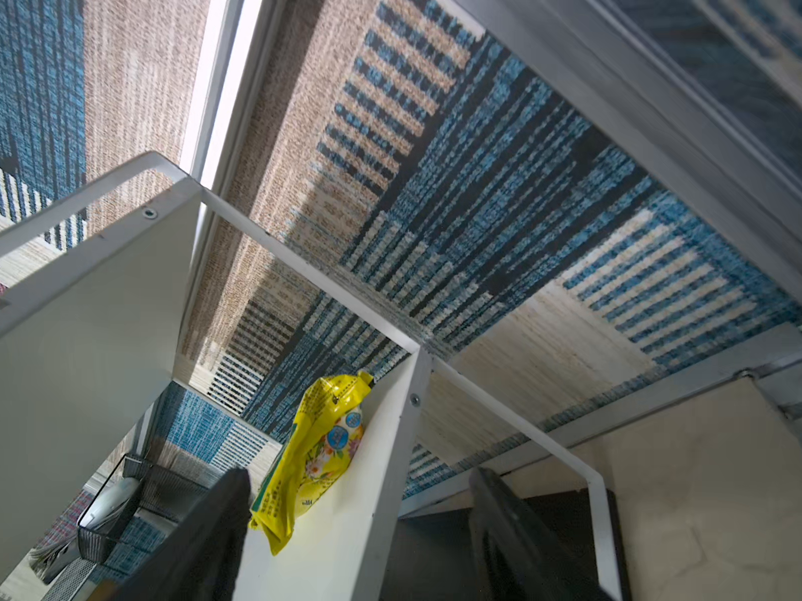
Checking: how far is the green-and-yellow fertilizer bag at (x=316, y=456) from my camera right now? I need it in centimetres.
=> 20.8 cm.
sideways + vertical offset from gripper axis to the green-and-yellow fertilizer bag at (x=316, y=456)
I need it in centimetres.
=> Left: 2.8 cm; down: 8.6 cm.
